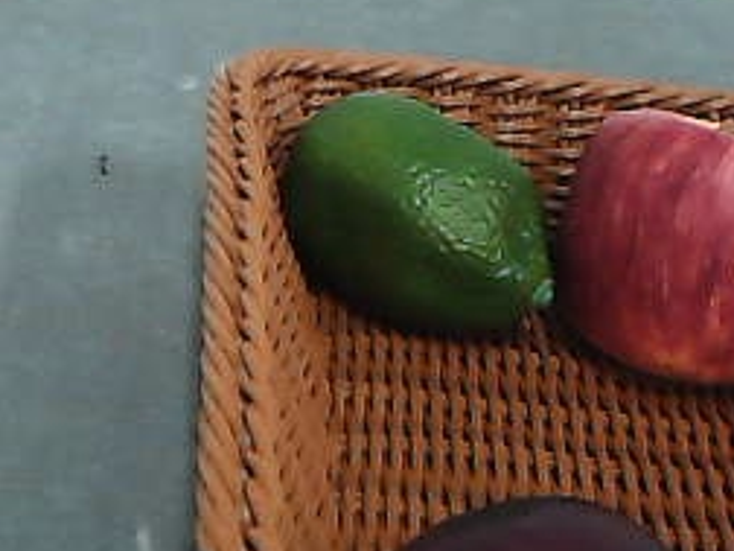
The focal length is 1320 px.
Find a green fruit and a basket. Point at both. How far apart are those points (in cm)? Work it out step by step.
Green fruit: at (412, 217), depth: about 35.1 cm
Basket: at (348, 435), depth: about 33.2 cm
Difference across the image: about 5.9 cm
Depth difference = 35.1 - 33.2 = 1.9 cm
Distance = sqrt(difference across the image^2 + depth difference^2) = sqrt(5.9^2 + 1.9^2) = 6.2 cm
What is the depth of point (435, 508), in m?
0.312
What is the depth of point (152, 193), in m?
0.460
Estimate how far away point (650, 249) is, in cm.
33.5
